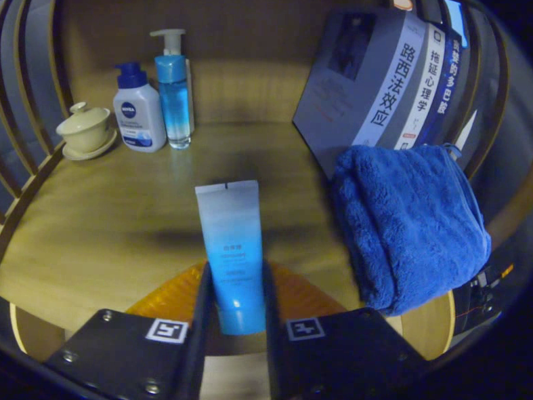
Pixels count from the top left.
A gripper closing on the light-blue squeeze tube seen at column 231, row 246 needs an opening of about 3 centimeters.
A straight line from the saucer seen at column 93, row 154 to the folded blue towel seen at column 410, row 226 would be 36 centimeters long.
